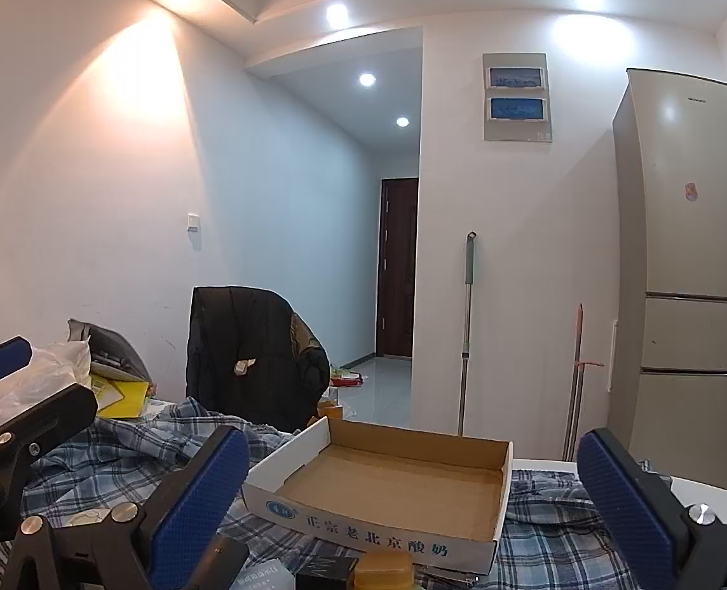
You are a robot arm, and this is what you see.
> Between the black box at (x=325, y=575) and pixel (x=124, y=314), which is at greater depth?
pixel (x=124, y=314)
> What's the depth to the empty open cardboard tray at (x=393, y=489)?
0.38 m
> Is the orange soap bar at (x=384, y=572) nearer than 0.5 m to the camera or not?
yes
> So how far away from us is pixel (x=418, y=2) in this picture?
1.66 m
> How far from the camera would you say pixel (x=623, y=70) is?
1.36 m
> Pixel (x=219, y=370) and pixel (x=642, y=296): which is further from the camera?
pixel (x=219, y=370)
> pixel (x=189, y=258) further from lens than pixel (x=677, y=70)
yes
